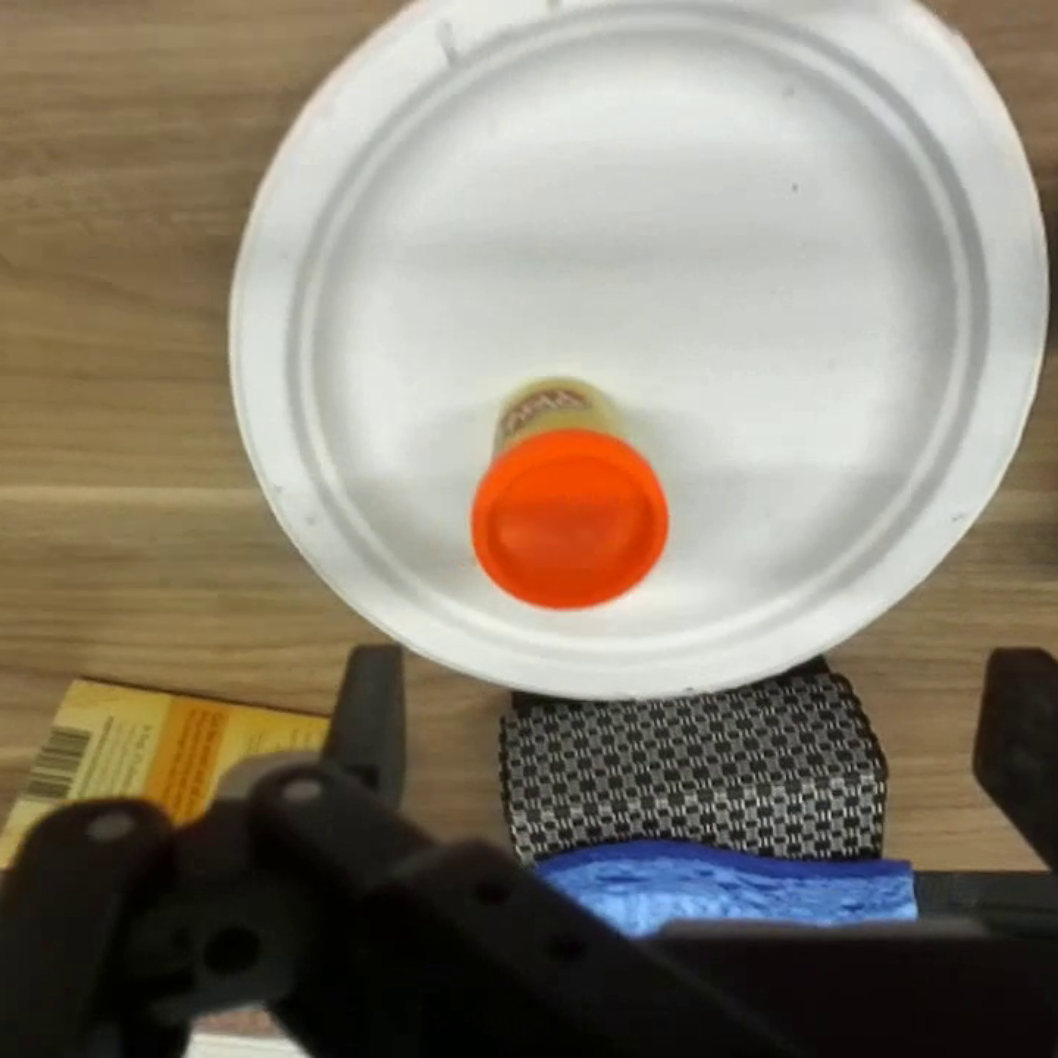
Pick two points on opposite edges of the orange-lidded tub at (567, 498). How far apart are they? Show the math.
True size ≈ 4.9 cm
Opposite edges: (480, 564), (634, 446)
Size in pixels = sqrt((634 - 480)^2 + (564 - 446)^2) = 194 px
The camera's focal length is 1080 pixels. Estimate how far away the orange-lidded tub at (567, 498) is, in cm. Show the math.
Depth = focal length * true size / size in pixels = 1080 * 4.9 / 194 = 27.3 cm
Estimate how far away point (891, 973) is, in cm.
9.1
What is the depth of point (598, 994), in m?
0.079
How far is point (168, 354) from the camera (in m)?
0.308
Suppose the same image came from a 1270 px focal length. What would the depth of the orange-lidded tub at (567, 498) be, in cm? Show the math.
Depth = focal length * true size / size in pixels = 1270 * 4.9 / 194 = 32.1 cm
